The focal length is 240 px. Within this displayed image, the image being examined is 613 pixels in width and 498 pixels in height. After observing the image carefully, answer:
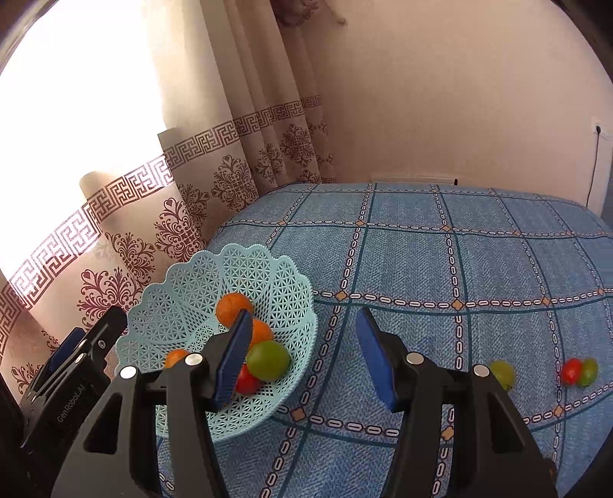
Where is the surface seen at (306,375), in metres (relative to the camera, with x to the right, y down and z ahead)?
(0.001, 0.107, 0.186)

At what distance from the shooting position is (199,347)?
0.732 feet

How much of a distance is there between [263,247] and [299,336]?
10.2 cm

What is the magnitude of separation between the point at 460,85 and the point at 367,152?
1.766ft

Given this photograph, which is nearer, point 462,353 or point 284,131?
point 462,353

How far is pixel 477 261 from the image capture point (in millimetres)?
228

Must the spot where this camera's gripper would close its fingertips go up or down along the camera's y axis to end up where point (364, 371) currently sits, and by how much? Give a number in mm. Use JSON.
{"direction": "down", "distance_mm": 64}

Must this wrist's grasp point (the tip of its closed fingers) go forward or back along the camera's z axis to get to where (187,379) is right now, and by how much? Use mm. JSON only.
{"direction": "back", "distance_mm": 67}

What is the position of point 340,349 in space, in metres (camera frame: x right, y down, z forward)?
(0.032, 0.087, 0.197)

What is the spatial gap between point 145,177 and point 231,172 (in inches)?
8.35

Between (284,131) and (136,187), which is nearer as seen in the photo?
(136,187)

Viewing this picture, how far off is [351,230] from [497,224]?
0.767 feet

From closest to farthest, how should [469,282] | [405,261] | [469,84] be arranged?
[469,282] → [405,261] → [469,84]

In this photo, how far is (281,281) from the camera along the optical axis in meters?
0.236

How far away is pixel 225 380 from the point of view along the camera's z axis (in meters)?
0.073

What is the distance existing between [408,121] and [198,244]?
35.96 inches

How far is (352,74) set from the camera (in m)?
0.749

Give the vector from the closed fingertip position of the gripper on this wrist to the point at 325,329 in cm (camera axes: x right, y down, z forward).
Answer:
(1.8, 3.7, 9.0)

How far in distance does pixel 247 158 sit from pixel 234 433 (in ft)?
1.764

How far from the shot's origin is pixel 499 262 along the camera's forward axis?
216 millimetres

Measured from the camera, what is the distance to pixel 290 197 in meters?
0.454

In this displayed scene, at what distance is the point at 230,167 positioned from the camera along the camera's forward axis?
462 mm

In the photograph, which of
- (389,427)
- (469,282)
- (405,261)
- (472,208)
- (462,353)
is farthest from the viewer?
(472,208)

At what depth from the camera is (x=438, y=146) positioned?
81.3cm

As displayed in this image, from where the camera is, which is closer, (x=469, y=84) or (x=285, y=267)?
(x=285, y=267)

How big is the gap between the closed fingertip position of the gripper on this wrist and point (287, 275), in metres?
0.104

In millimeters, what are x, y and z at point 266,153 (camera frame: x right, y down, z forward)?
(-95, -249, 551)
